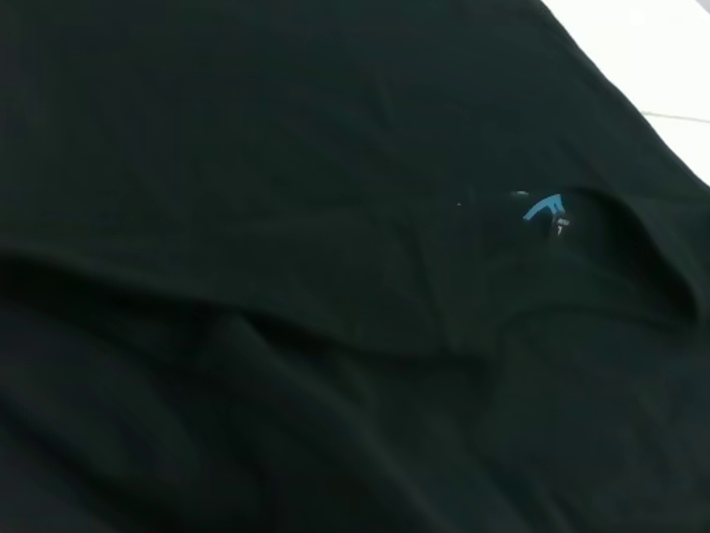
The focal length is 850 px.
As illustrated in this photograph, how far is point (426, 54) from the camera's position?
495mm

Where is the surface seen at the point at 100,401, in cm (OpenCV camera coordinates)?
(-6.8, 3.6, 22.9)

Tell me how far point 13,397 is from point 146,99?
152 millimetres

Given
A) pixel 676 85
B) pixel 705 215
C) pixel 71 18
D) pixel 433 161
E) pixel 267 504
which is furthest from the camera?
pixel 676 85

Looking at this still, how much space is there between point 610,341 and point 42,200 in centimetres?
24.5

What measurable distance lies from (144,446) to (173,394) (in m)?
0.020

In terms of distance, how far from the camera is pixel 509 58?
1.820ft

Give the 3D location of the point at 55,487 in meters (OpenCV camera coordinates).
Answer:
(-0.073, 0.054, 0.209)

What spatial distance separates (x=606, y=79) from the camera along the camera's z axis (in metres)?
0.612

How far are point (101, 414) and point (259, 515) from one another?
0.050 meters

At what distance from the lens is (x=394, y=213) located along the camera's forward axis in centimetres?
36.6

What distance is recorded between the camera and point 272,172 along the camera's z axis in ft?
1.121

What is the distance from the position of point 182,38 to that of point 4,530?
0.239 metres

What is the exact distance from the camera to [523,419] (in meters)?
0.314

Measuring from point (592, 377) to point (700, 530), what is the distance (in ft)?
0.228

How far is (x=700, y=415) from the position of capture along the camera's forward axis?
37.6 centimetres

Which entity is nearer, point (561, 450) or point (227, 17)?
point (561, 450)

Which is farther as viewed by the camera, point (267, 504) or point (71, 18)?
point (71, 18)

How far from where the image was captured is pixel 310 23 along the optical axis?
44.7cm

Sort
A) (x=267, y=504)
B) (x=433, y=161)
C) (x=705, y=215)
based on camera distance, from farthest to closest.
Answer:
(x=705, y=215)
(x=433, y=161)
(x=267, y=504)

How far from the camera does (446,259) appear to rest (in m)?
0.361

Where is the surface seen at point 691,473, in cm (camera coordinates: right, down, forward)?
(13.3, 8.2, 34.3)

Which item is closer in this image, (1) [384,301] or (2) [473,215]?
(1) [384,301]
